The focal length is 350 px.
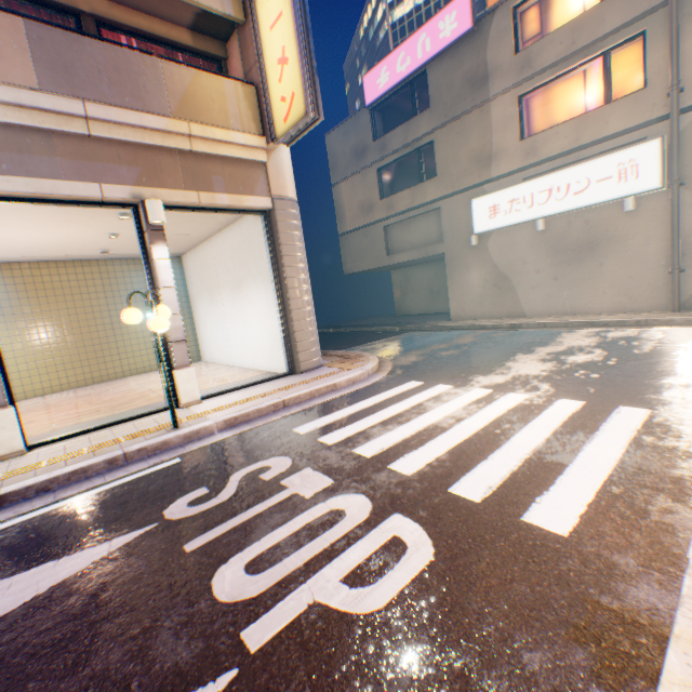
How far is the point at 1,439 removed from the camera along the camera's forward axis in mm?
5578

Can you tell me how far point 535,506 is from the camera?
10.1 feet

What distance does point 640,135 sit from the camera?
35.1 ft

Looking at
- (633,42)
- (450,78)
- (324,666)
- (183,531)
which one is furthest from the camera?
(450,78)

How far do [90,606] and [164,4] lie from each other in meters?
10.8

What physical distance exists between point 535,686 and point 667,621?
907 mm

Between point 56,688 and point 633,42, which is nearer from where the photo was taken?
point 56,688

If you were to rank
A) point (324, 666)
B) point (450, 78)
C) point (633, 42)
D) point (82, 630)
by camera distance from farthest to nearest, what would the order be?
point (450, 78) > point (633, 42) > point (82, 630) > point (324, 666)

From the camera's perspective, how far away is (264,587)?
8.50 ft

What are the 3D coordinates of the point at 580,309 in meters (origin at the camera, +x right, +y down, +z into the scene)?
(8.67, -1.34, 12.81)

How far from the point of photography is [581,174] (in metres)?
11.8

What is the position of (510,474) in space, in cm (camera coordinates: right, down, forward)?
(172, 134, 361)

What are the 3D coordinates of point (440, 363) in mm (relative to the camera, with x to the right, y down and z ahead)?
(2474, 466, 9047)

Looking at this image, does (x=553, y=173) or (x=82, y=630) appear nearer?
(x=82, y=630)

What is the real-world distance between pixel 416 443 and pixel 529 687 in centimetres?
291

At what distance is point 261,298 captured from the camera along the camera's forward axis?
984 centimetres

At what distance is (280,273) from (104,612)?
7.43 metres

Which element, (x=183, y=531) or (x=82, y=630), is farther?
(x=183, y=531)

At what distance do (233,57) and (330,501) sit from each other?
35.4 ft

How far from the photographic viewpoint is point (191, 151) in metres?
7.29

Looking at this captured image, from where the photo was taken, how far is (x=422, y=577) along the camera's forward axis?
2480 mm

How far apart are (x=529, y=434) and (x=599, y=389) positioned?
218 centimetres

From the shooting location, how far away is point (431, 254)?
17.2 metres
